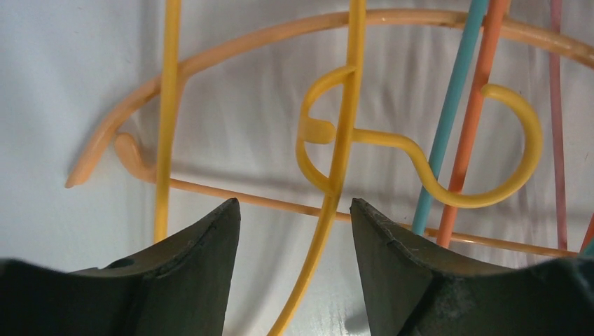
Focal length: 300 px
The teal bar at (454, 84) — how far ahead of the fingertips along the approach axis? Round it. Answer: Around 0.04 metres forward.
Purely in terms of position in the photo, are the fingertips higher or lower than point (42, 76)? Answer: In the photo, the fingertips appear lower than point (42, 76).
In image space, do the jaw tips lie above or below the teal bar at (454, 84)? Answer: In the photo, the jaw tips are below the teal bar at (454, 84).
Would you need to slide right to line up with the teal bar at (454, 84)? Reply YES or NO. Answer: YES.
